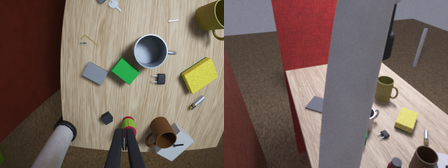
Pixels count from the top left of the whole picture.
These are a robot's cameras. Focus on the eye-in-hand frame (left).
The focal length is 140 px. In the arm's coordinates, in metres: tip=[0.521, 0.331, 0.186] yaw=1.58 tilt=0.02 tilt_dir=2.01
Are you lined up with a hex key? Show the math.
Hex key: at (89, 38)
Where the gripper would land: (121, 79)
Offset right in the image ~ -0.096 m
Offset up in the image ~ 0.127 m
Image right, in the arm's axes = (cos(yaw), sin(yaw)) = (cos(1.58), sin(1.58)) = (-0.009, 1.000)
Image up, in the arm's axes = (-sin(yaw), cos(yaw)) = (-1.000, -0.009)
Move = offset right * image right + offset up * image up = -0.096 * (-0.009, 1.000) + 0.127 * (-1.000, -0.009) = (-0.126, -0.097) m
Target = tip + move = (0.521, 0.331) + (-0.126, -0.097) = (0.395, 0.234) m
Distance to move = sqrt((-0.126)**2 + (-0.097)**2) = 0.159 m
Lined up (within 0.02 m)? 0.159 >= 0.02, so no
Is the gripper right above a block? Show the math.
Block: at (125, 70)
Where the gripper would land: (121, 79)
Offset right in the image ~ 0.009 m
Offset up in the image ~ 0.037 m
Image right, in the arm's axes = (cos(yaw), sin(yaw)) = (cos(1.58), sin(1.58)) = (-0.009, 1.000)
Image up, in the arm's axes = (-sin(yaw), cos(yaw)) = (-1.000, -0.009)
Move = offset right * image right + offset up * image up = 0.009 * (-0.009, 1.000) + 0.037 * (-1.000, -0.009) = (-0.037, 0.009) m
Target = tip + move = (0.521, 0.331) + (-0.037, 0.009) = (0.484, 0.340) m
Distance to move = sqrt((-0.037)**2 + 0.009**2) = 0.038 m
Lined up (within 0.02 m)? 0.038 >= 0.02, so no
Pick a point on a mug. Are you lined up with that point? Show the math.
Mug: at (150, 51)
Where the gripper would land: (121, 79)
Offset right in the image ~ 0.087 m
Offset up in the image ~ 0.088 m
Image right, in the arm's axes = (cos(yaw), sin(yaw)) = (cos(1.58), sin(1.58)) = (-0.009, 1.000)
Image up, in the arm's axes = (-sin(yaw), cos(yaw)) = (-1.000, -0.009)
Move = offset right * image right + offset up * image up = 0.087 * (-0.009, 1.000) + 0.088 * (-1.000, -0.009) = (-0.089, 0.086) m
Target = tip + move = (0.521, 0.331) + (-0.089, 0.086) = (0.432, 0.417) m
Distance to move = sqrt((-0.089)**2 + 0.086**2) = 0.124 m
Lined up (within 0.02 m)? 0.124 >= 0.02, so no
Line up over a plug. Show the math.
Plug: at (160, 78)
Where the gripper would land: (121, 79)
Offset right in the image ~ 0.117 m
Offset up in the image ~ 0.005 m
Image right, in the arm's axes = (cos(yaw), sin(yaw)) = (cos(1.58), sin(1.58)) = (-0.009, 1.000)
Image up, in the arm's axes = (-sin(yaw), cos(yaw)) = (-1.000, -0.009)
Move = offset right * image right + offset up * image up = 0.117 * (-0.009, 1.000) + 0.005 * (-1.000, -0.009) = (-0.006, 0.117) m
Target = tip + move = (0.521, 0.331) + (-0.006, 0.117) = (0.515, 0.448) m
Distance to move = sqrt((-0.006)**2 + 0.117**2) = 0.117 m
Lined up already (within 0.02 m)? 0.117 >= 0.02, so no
